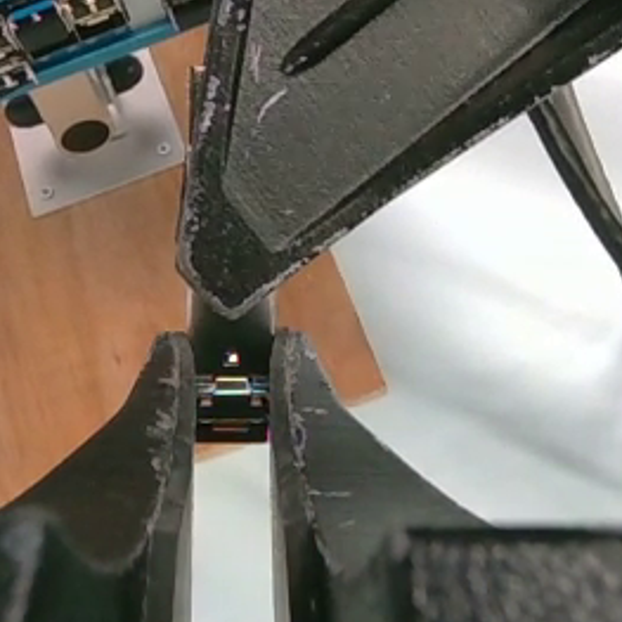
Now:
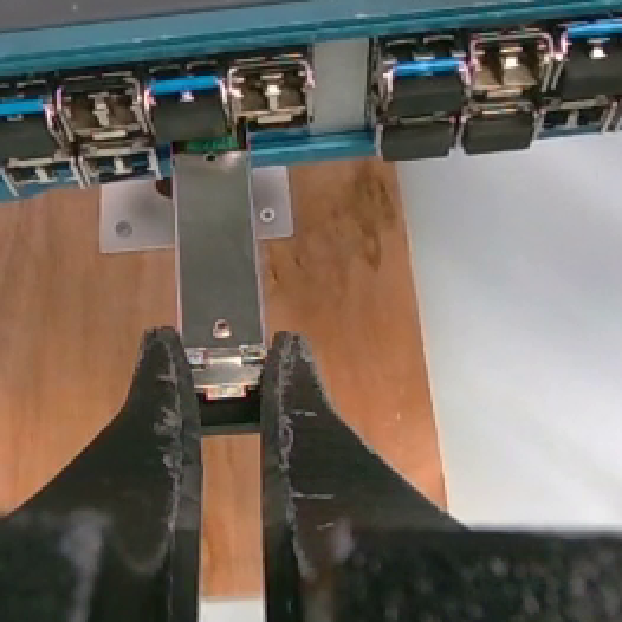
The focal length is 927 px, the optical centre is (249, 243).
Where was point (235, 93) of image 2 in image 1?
[66, 7]
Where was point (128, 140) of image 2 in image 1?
[8, 59]
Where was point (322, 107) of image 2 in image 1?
[133, 9]
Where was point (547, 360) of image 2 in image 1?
[419, 201]
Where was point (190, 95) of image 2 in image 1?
[37, 16]
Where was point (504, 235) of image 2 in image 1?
hidden
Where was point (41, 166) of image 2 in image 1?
out of view
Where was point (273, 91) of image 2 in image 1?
[89, 0]
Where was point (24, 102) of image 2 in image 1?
out of view
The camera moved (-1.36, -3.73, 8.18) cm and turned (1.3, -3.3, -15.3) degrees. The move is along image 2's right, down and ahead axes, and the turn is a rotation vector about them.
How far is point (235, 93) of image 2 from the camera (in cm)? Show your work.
Match in image 1: (66, 7)
Lens distortion: small
With the camera's turn undone = (66, 7) rotated by (-1.3, 3.3, 15.3) degrees = (186, -2)
Shift in y = -2 - 93 = -95 px
Pixels from centre = -2 - 243 = -245 px
Depth = (focal length * move down - pixels from centre * move ahead) / shift = (927 * (-3.73) - (-245) * 8.18) / (-95) = (-3457.71 - (-2004.1)) / (-95) = -1453.61 / (-95) = 15.3 cm
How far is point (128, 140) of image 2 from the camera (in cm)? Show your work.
Match in image 1: (8, 59)
Lens distortion: small
With the camera's turn undone = (8, 59) rotated by (-1.3, 3.3, 15.3) degrees = (118, 34)
Shift in y = 34 - 140 = -106 px
Pixels from centre = 34 - 243 = -209 px
Depth = (focal length * move down - pixels from centre * move ahead) / shift = (927 * (-3.73) - (-209) * 8.18) / (-106) = (-3457.71 - (-1709.62)) / (-106) = -1748.09 / (-106) = 16.5 cm
